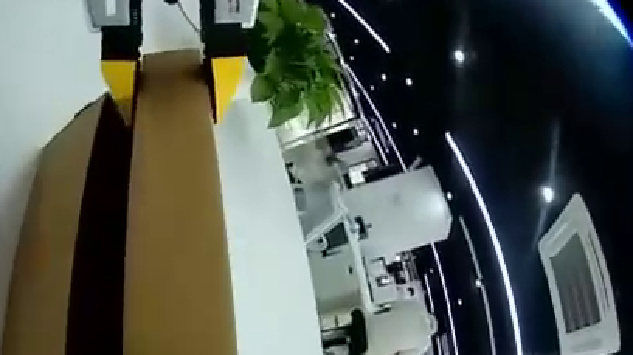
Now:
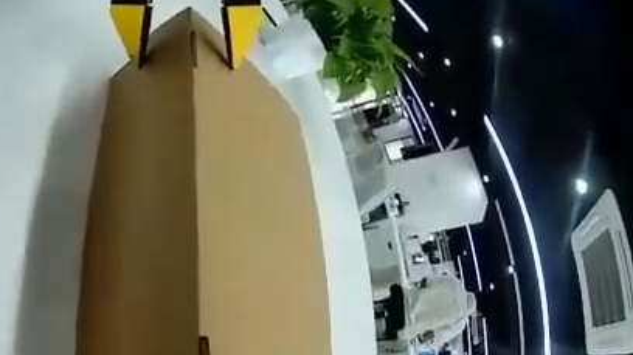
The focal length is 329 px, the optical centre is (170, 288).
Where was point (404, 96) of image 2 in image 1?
[367, 119]
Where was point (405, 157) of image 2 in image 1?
[367, 180]
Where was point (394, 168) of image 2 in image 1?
[355, 191]
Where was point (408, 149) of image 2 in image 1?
[371, 171]
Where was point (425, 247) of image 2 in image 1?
[391, 268]
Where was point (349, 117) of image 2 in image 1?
[312, 142]
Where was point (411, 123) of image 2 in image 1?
[375, 145]
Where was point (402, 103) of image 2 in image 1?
[365, 125]
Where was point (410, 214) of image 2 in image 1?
[372, 237]
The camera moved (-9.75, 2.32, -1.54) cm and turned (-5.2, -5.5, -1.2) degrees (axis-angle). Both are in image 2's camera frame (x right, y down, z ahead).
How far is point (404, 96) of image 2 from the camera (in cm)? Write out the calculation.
In image 1: (367, 119)
Lens distortion: too large to triangulate
Estimated depth: about 394.8 cm
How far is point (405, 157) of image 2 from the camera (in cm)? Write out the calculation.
In image 1: (367, 180)
Lens distortion: too large to triangulate
Estimated depth: about 408.2 cm
